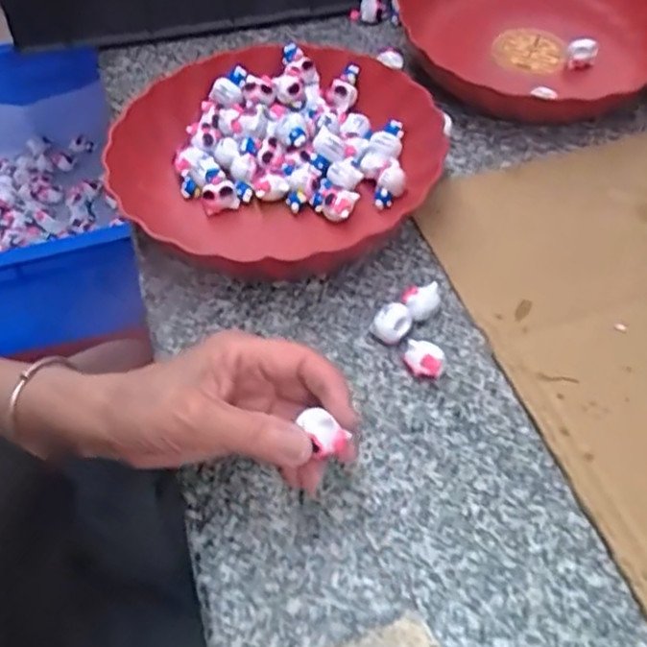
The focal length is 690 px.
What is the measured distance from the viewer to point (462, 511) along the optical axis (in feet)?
1.247

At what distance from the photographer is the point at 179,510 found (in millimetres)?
488

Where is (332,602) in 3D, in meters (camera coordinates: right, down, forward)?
(0.005, 0.142, 0.352)

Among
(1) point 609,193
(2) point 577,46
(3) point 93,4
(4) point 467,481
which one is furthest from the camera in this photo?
(3) point 93,4

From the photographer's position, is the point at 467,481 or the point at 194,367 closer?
the point at 194,367

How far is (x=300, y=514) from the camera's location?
382mm

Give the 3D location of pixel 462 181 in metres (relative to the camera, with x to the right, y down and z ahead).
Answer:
(0.112, -0.114, 0.555)

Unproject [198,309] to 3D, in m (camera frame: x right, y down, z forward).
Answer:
(-0.087, -0.010, 0.479)

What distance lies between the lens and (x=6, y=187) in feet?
3.002

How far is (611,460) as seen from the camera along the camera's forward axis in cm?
38.4

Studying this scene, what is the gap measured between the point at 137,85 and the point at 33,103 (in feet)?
1.329

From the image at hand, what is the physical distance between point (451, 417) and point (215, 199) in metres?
0.243

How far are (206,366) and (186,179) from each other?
0.248 metres

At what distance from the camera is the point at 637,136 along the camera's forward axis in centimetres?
56.6

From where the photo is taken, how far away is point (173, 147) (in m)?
0.569

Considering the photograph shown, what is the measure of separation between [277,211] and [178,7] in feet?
1.058

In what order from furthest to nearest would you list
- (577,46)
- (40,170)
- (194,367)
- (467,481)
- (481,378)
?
(40,170) → (577,46) → (481,378) → (467,481) → (194,367)

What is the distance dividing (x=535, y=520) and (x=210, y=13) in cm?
59.7

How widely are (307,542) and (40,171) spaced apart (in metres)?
0.764

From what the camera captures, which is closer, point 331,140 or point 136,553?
point 136,553

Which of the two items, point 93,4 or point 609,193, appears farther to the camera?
point 93,4

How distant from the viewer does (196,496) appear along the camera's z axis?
393 millimetres

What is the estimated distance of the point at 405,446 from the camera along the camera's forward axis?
406 millimetres
